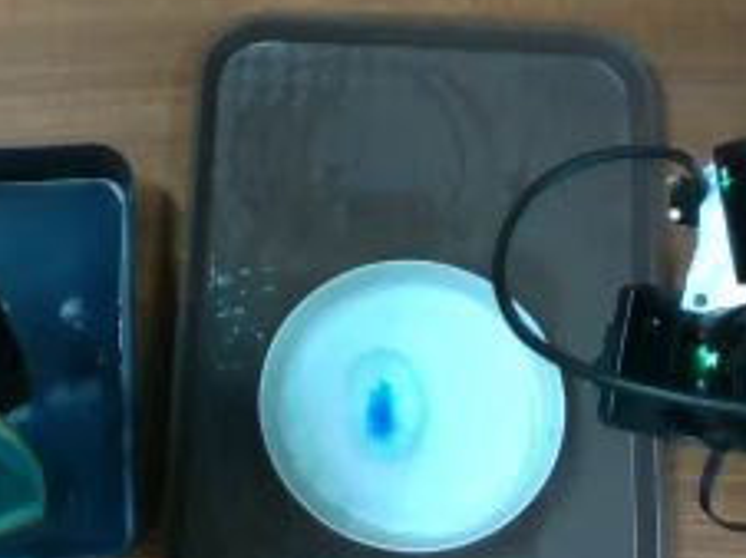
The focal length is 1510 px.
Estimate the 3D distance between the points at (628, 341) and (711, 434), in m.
0.06
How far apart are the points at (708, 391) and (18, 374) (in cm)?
34.1
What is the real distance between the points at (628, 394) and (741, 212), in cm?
11.1
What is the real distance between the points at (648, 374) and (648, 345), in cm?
1.4
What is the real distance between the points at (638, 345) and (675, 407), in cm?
3.4
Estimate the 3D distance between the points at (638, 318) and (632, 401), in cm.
3.8
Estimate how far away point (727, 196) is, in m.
0.61
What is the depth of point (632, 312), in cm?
68.5
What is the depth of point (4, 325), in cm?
78.8
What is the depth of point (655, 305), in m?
0.69
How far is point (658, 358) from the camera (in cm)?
68.8
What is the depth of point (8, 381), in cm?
77.6
